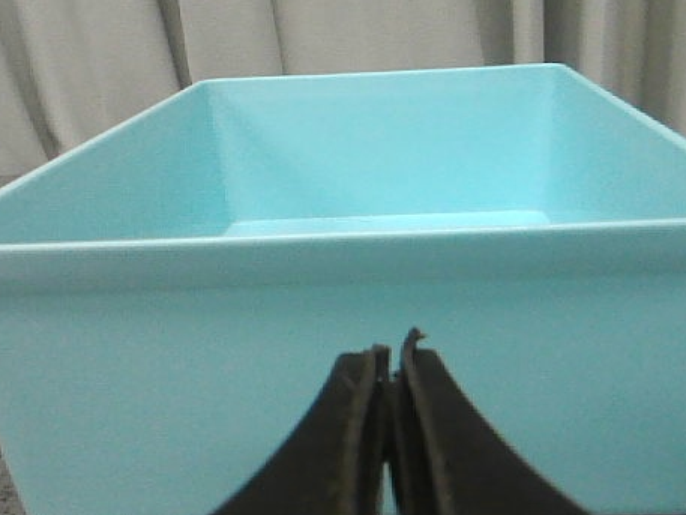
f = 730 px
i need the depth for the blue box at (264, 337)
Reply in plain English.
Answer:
Approximately 0.206 meters.
